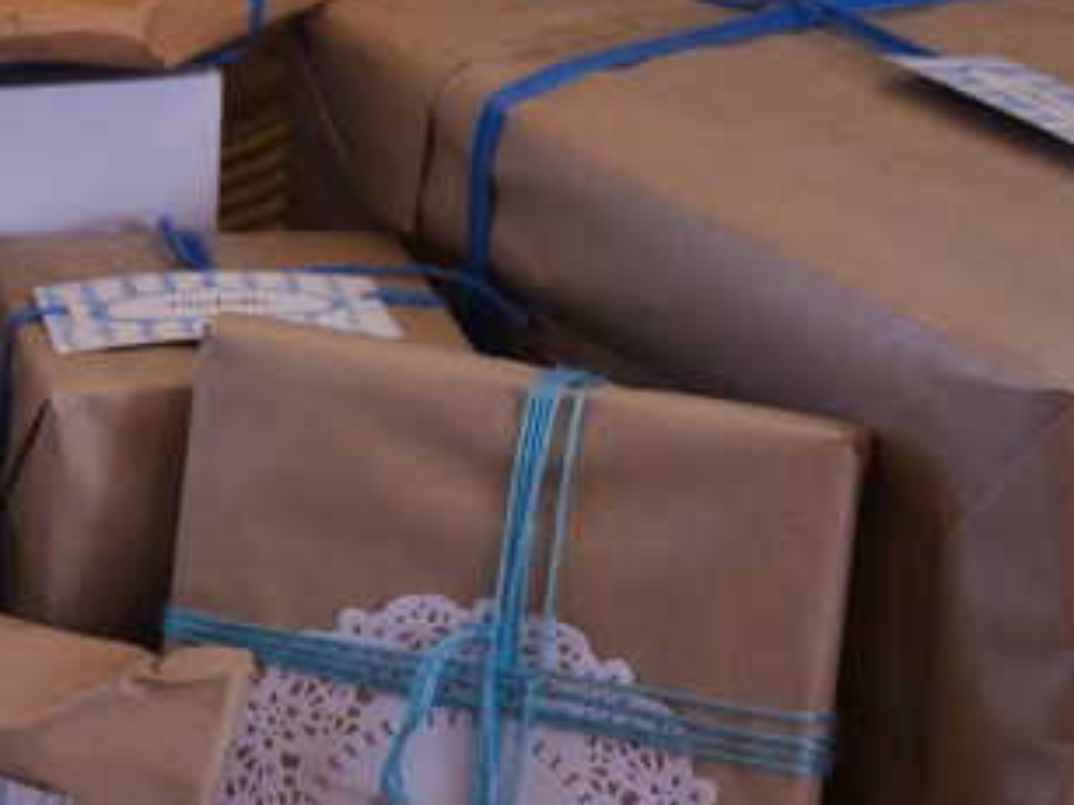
The gift tag at (201, 302) is at a depth of 100.6 cm.
The z-distance from the camera to the small brown paper parcel at (610, 663) is 92.6 cm.
The z-distance from the camera to the spot at (1051, 607) is 89.1 cm.
By my estimate, the spot at (407, 516) is 94.0 cm from the camera.
The spot at (519, 477) sits 92.8 cm from the camera.
